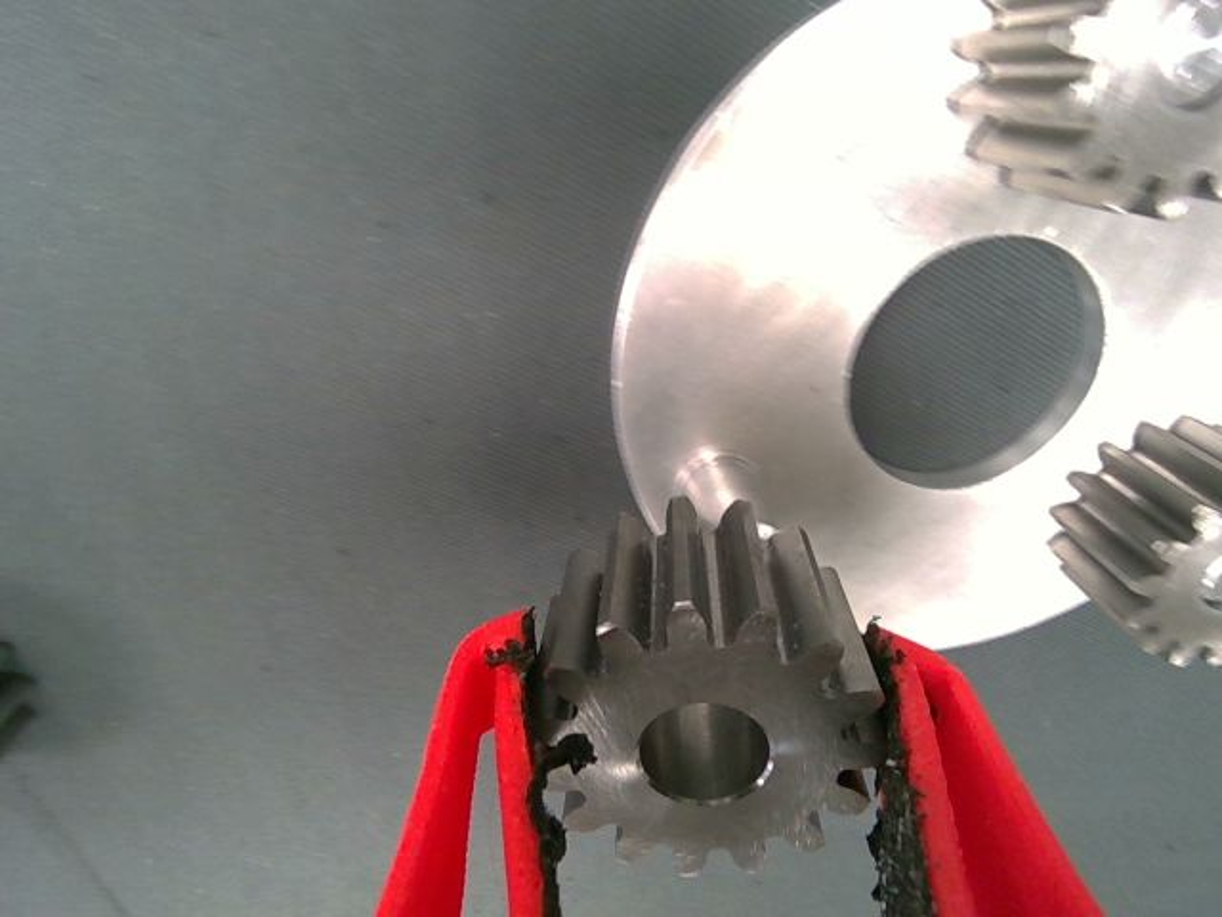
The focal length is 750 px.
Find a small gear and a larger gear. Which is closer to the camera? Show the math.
Small gear: at (1138, 543), depth ≈ 14.1 cm
Larger gear: at (1093, 96), depth ≈ 9.8 cm
Compare the depths: 9.8 < 14.1
Closer to the camera: larger gear
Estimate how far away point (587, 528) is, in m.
0.162
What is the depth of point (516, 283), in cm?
13.7
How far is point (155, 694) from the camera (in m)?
0.175
